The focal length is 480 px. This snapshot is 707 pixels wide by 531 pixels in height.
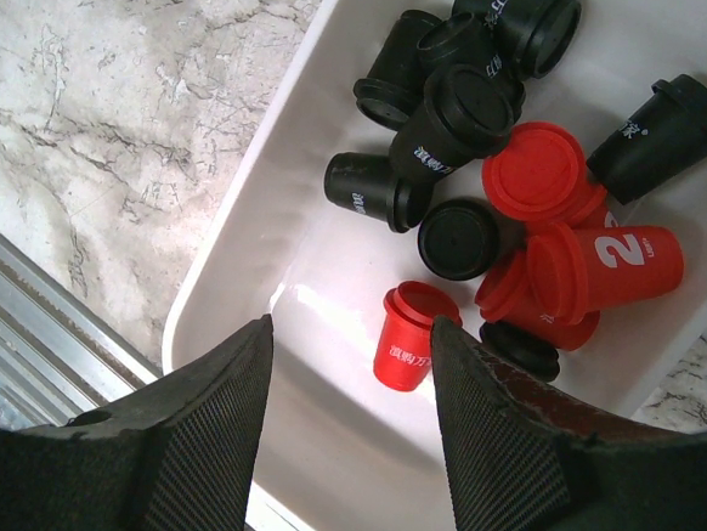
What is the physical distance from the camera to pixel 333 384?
0.839 ft

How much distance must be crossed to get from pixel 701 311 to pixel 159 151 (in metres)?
0.27

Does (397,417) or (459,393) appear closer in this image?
(459,393)

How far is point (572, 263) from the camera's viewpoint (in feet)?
0.51

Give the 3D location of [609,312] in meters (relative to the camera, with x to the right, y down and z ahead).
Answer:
(0.106, 0.020, 0.195)

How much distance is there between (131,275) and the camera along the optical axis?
0.29m

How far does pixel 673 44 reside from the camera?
0.580ft

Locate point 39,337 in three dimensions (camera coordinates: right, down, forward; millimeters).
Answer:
(-210, 48, 317)

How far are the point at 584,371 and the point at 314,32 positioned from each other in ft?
0.55

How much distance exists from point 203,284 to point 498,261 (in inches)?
4.96

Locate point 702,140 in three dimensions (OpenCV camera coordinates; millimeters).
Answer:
(124, -44, 167)

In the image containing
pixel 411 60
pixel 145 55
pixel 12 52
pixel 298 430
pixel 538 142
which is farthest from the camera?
pixel 12 52

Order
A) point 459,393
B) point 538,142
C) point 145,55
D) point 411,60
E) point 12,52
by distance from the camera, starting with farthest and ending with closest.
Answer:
point 12,52, point 145,55, point 411,60, point 538,142, point 459,393

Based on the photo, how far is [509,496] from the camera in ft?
0.24

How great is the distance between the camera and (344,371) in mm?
253

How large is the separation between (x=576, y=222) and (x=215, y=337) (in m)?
0.17

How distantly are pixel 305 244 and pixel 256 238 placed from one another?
0.03 meters

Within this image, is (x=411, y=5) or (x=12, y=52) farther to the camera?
(x=12, y=52)

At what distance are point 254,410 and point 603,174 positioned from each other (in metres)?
0.16

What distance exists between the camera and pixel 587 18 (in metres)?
0.19

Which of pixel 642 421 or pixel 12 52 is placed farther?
pixel 12 52

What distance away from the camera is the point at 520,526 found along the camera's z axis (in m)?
0.07

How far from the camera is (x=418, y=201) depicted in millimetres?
205
